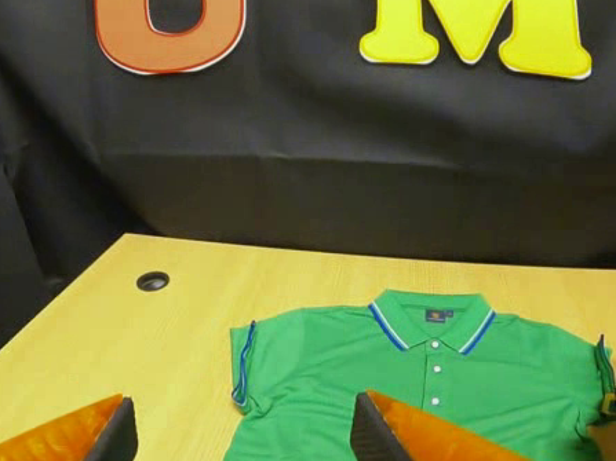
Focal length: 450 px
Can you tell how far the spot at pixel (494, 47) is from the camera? around 51.8 cm
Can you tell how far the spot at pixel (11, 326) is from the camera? around 75.6 cm
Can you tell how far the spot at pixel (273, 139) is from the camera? around 65.0 cm
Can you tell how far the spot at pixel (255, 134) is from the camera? around 65.0 cm
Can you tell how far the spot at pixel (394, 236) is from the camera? around 70.7 cm
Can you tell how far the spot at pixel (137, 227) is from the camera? around 80.0 cm
